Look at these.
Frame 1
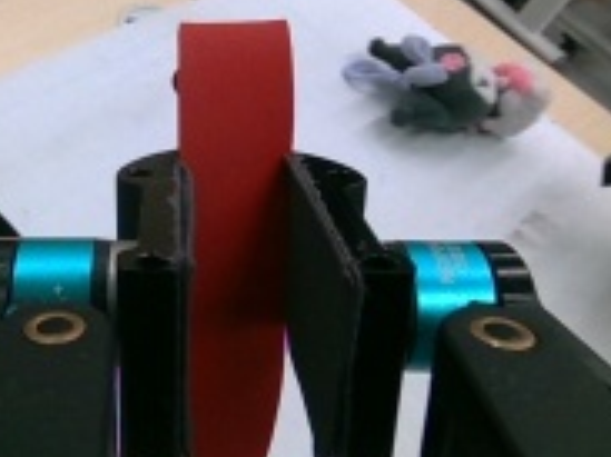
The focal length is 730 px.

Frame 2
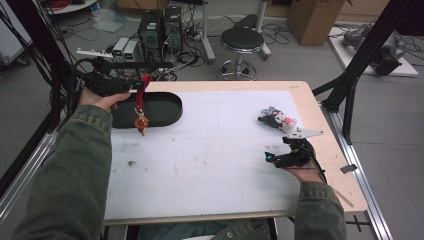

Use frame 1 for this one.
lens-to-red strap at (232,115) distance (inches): 3.8
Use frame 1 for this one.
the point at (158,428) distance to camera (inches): 3.2
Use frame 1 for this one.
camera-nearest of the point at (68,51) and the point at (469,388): point at (469,388)
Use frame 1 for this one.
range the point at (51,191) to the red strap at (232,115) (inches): 12.3
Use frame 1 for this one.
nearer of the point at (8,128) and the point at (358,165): point at (8,128)
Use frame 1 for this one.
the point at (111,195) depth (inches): 15.8
